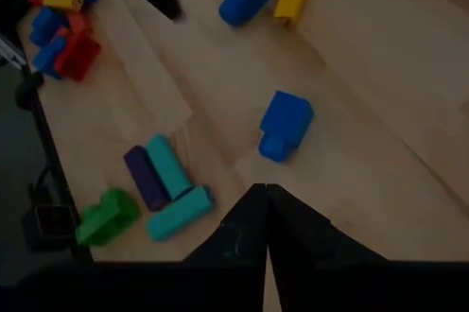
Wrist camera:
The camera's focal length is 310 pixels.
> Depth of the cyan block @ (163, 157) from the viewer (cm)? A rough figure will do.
33 cm
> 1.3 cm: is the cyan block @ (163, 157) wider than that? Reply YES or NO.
YES
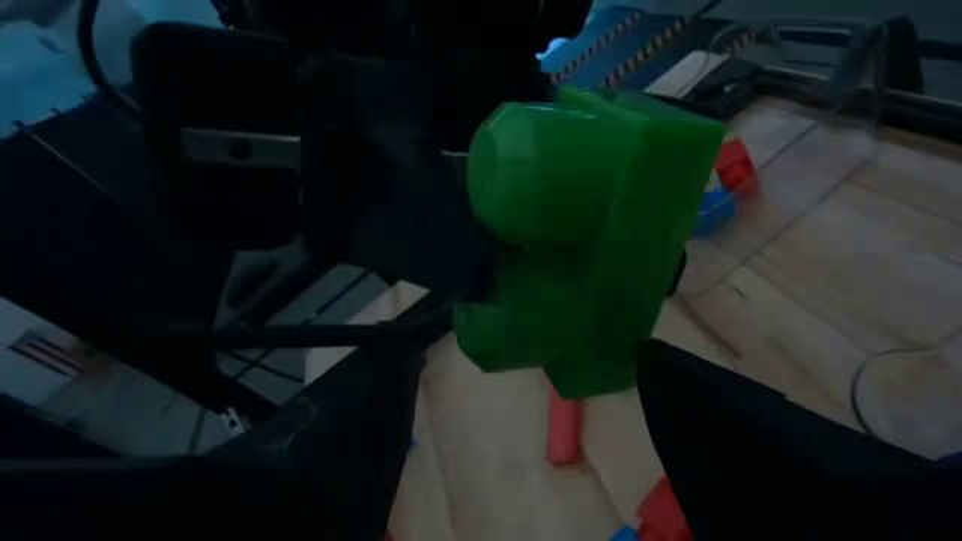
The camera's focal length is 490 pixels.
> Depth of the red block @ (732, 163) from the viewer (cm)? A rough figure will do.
47 cm
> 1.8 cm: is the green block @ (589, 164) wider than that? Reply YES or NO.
YES
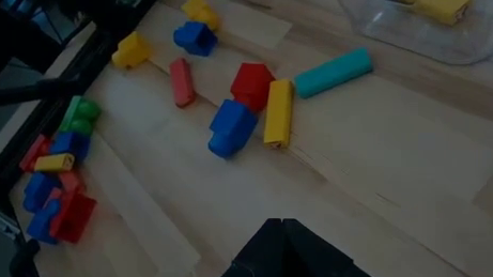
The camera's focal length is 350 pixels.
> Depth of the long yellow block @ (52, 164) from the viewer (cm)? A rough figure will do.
51 cm
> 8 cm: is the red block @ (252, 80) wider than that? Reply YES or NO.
NO
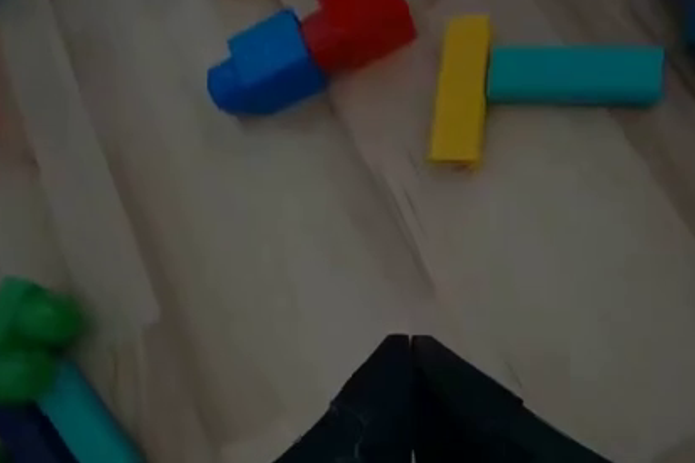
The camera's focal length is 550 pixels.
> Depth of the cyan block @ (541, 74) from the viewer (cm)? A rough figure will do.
25 cm
